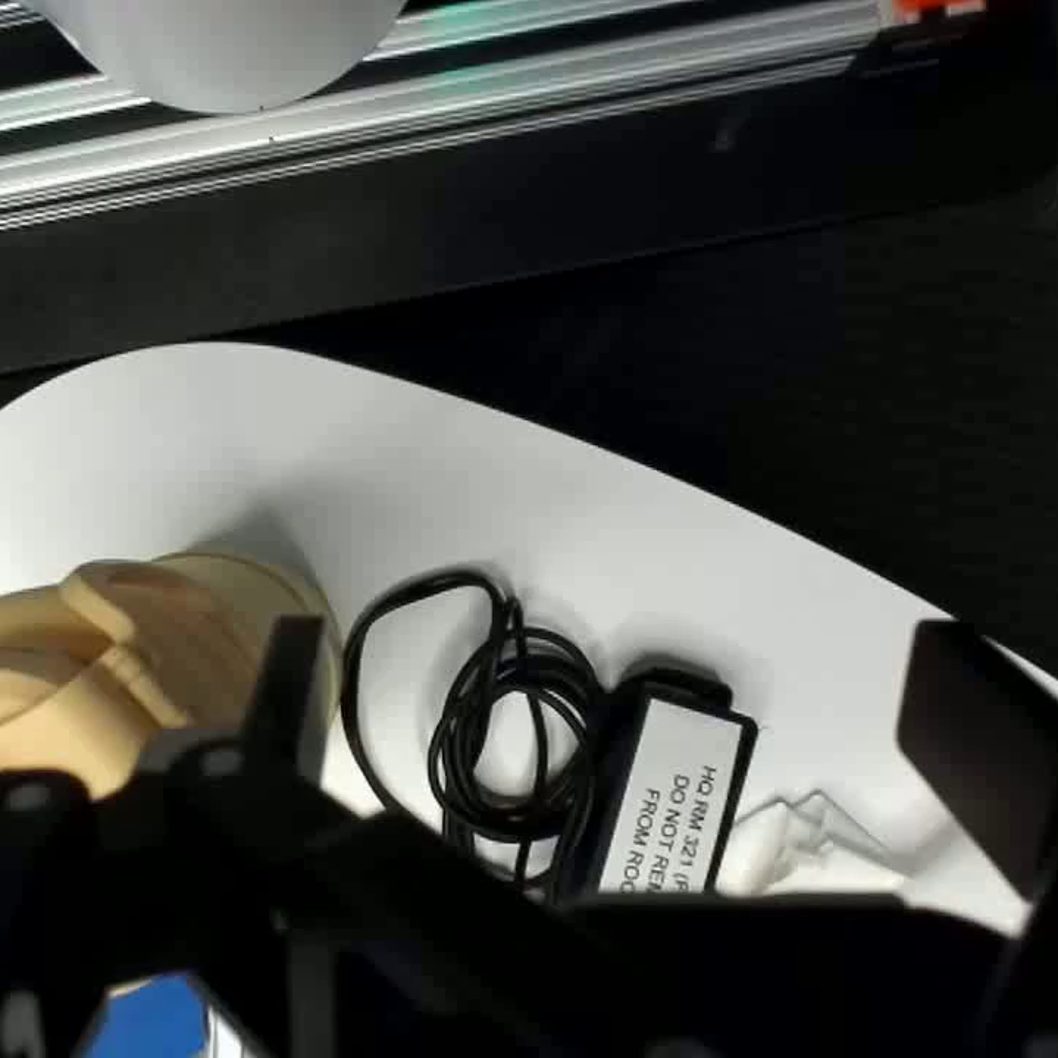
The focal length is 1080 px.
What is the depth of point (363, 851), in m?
0.09
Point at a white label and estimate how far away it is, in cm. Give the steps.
Location: (669, 820)
Endpoints: (624, 793), (723, 819)
Span in pixels = √((723 - 624)² + (819 - 793)²) = 102 px
Real span ≈ 4.0 cm
Depth = focal length · real span / span in pixels = 1080 · 4.0 / 102 = 42.4 cm
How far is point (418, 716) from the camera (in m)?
0.43
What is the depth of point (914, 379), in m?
0.91
